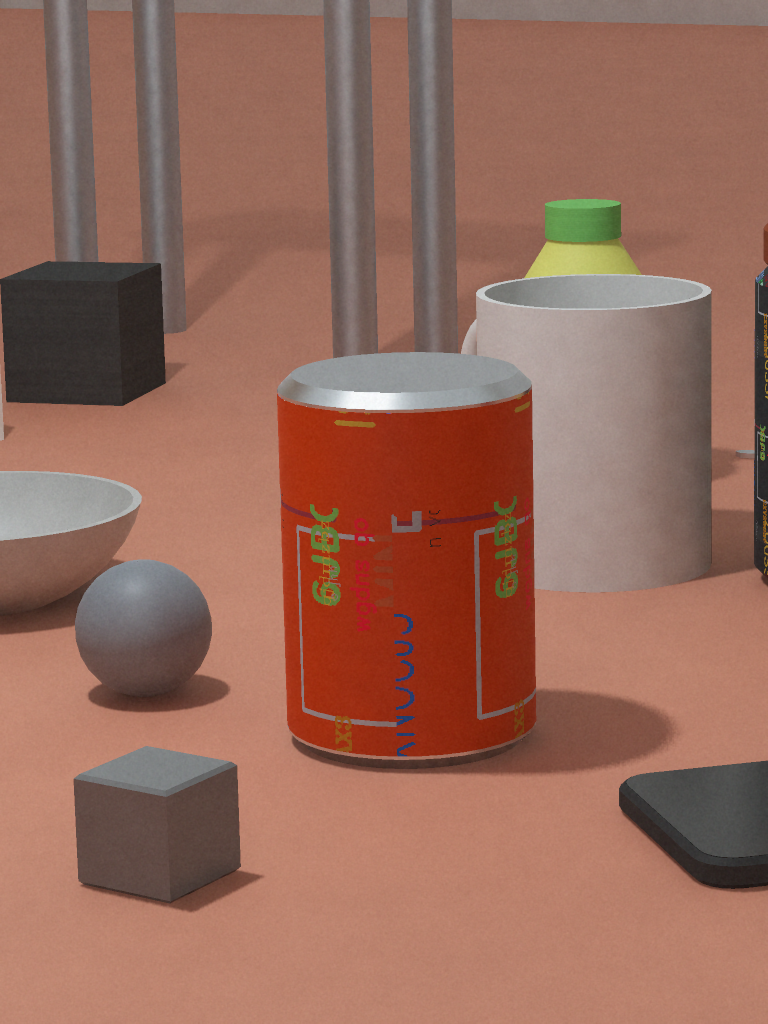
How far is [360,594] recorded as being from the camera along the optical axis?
2.832 ft

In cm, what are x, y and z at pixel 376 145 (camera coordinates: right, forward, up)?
(-0.6, 254.1, 30.6)

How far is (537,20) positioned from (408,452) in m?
3.24

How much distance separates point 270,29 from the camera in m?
3.98

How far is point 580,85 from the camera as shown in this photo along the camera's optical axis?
305.3 centimetres

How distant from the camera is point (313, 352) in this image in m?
1.56

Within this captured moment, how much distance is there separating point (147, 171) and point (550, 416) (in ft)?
1.98

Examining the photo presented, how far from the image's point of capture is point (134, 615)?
932mm

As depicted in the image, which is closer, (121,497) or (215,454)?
(121,497)

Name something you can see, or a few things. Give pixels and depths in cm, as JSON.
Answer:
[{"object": "can", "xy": [408, 558], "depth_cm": 85.8}, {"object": "mug", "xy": [611, 422], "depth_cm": 105.6}]

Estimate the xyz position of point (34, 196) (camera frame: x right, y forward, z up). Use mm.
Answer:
(-258, 2248, 233)

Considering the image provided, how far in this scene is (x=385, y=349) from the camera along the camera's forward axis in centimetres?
156.7

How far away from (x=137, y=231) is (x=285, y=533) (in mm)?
1182

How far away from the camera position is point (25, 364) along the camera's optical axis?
1.44 metres

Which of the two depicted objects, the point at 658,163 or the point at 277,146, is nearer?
the point at 658,163

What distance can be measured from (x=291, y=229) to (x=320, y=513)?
1.19 meters

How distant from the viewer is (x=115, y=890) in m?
0.78

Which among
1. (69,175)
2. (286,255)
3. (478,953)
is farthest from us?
(286,255)
